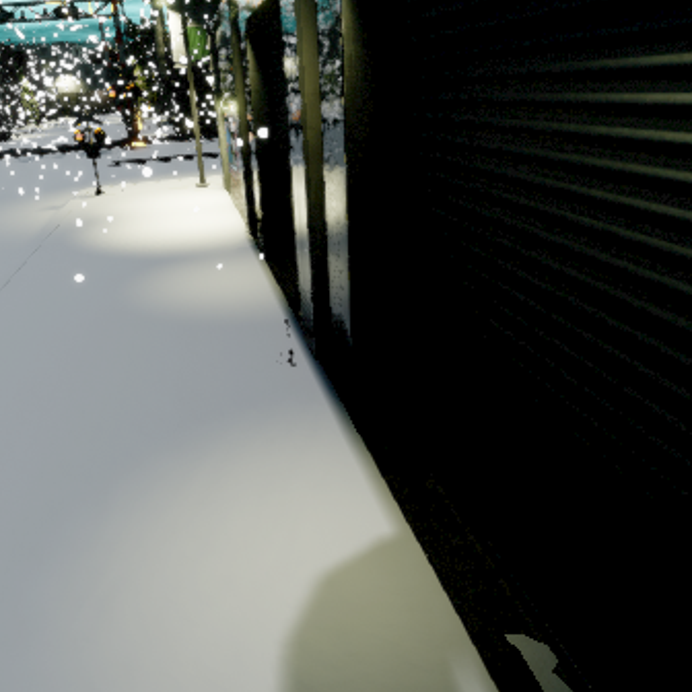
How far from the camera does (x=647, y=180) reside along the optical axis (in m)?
2.82

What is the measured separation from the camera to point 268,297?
35.1 feet

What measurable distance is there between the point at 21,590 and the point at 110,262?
33.0 feet

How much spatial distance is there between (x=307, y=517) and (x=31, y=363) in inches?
203

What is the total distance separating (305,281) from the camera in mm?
8114

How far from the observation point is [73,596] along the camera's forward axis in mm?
4343

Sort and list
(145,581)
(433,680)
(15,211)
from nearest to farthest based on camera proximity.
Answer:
(433,680)
(145,581)
(15,211)

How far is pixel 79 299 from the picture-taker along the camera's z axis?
36.2 feet

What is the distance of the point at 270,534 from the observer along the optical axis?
4.97 metres

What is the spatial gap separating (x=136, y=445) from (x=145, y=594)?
2.14 metres

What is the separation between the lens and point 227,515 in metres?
5.19

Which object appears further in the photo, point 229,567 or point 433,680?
point 229,567

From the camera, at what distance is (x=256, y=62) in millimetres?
13137

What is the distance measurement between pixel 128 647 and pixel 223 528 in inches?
49.2

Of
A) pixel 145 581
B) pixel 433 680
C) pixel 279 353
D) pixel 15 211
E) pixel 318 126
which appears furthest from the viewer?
pixel 15 211

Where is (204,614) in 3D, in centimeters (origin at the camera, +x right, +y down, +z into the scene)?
(-94, 175, 418)

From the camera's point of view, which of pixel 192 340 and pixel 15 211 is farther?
pixel 15 211

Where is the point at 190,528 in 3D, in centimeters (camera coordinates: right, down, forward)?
(-124, 143, 504)

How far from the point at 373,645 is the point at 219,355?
5.11 m

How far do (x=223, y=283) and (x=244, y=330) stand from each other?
262 centimetres

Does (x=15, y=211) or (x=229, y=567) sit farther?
(x=15, y=211)

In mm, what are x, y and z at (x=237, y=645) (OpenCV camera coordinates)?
(-683, 1845, 3960)

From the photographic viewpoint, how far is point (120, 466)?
233 inches
